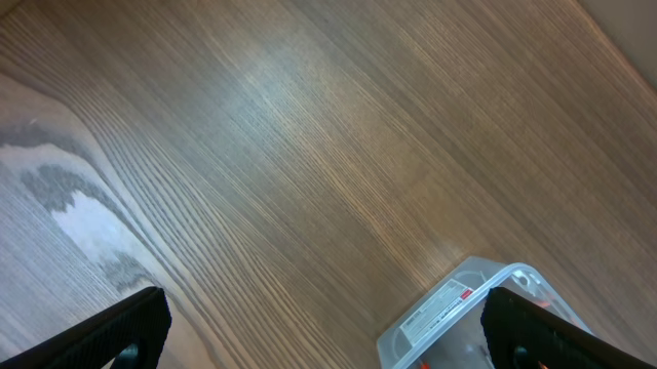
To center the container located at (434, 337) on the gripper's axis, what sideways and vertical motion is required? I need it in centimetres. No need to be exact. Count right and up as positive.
(+10, -18)
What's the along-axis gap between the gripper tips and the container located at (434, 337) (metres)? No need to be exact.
0.14
